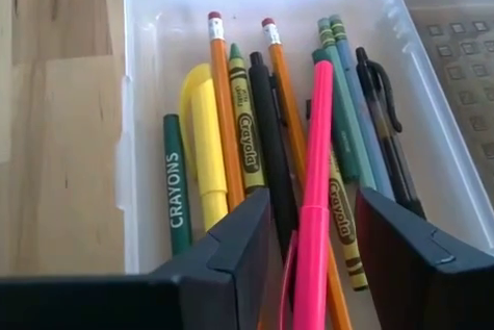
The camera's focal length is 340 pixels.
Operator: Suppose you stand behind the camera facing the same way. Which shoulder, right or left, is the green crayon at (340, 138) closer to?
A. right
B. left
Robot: A. right
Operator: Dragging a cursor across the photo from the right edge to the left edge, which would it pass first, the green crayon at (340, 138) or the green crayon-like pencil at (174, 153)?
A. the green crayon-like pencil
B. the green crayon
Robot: B. the green crayon
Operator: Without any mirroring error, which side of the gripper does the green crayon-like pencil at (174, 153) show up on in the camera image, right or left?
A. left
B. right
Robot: A. left
